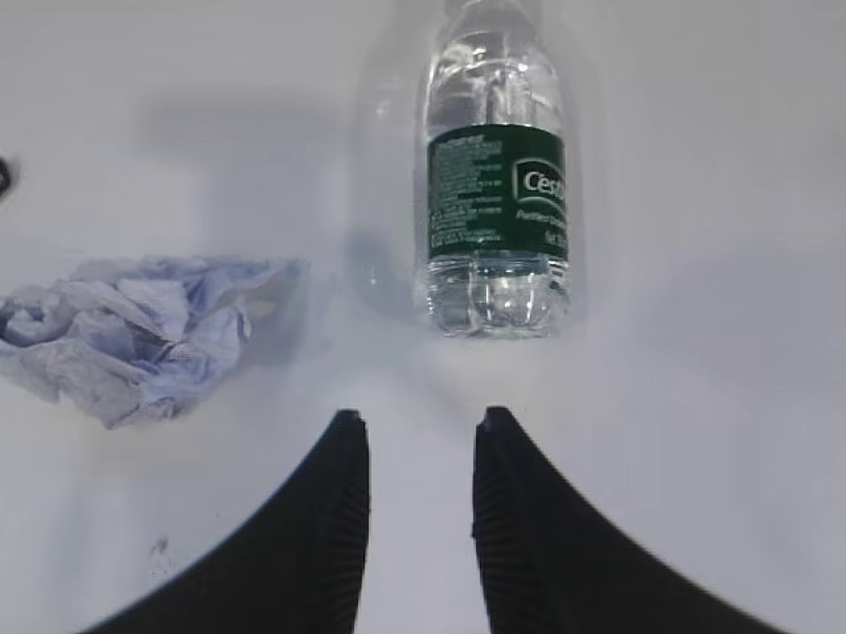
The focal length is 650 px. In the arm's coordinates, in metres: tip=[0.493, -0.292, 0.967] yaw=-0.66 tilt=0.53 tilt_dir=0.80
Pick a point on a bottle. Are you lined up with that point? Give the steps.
Bottle: pixel (501, 185)
Spot straight below the gripper: (387, 387)
Error right in the image ≈ 0.044 m
Error up in the image ≈ 0.081 m
Image right, in the arm's axes = (cos(yaw), sin(yaw)) = (cos(-0.66), sin(-0.66)) = (0.790, -0.613)
Image up, in the arm's axes = (-sin(yaw), cos(yaw)) = (0.613, 0.790)
Move = error right × image right + error up × image up = 0.044 × (0.790, -0.613) + 0.081 × (0.613, 0.790) = (0.084, 0.037) m
New position = tip + move = (0.493, -0.292) + (0.084, 0.037) = (0.577, -0.255) m
Length of the move = √(0.084² + 0.037²) = 0.092 m
Lined up (within 0.02 m)? 0.092 ≥ 0.02, so no
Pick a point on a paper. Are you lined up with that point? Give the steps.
Paper: pixel (126, 332)
Spot straight below the gripper: (387, 387)
Error right in the image ≈ -0.104 m
Error up in the image ≈ 0.024 m
Image right, in the arm's axes = (cos(yaw), sin(yaw)) = (cos(-0.66), sin(-0.66)) = (0.790, -0.613)
Image up, in the arm's axes = (-sin(yaw), cos(yaw)) = (0.613, 0.790)
Move = error right × image right + error up × image up = -0.104 × (0.790, -0.613) + 0.024 × (0.613, 0.790) = (-0.067, 0.083) m
New position = tip + move = (0.493, -0.292) + (-0.067, 0.083) = (0.426, -0.209) m
Length of the move = √((-0.067)² + 0.083²) = 0.107 m
Lined up (within 0.02 m)? 0.107 ≥ 0.02, so no
